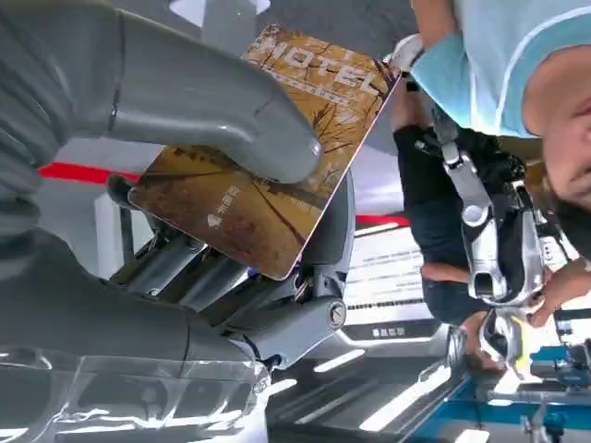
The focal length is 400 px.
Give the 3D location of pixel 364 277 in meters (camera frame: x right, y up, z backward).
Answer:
(1.166, -0.944, -6.705)

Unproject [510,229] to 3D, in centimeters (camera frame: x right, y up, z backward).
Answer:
(93.9, -3.4, -170.1)

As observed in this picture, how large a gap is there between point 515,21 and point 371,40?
56.63 inches

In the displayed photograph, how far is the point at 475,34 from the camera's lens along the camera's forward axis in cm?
66.3

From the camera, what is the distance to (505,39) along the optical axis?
618mm

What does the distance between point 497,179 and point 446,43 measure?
1.119 m

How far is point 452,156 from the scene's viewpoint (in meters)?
1.585

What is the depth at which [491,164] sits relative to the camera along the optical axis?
1646 mm

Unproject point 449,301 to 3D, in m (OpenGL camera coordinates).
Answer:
(0.785, -0.408, -1.999)

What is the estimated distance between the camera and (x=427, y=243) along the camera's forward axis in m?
2.031

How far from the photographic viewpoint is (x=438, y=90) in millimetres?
739

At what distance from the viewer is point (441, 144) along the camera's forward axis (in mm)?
1645

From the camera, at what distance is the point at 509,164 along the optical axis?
1656mm

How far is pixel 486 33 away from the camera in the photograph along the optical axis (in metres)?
0.644

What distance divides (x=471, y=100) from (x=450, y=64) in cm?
7.6
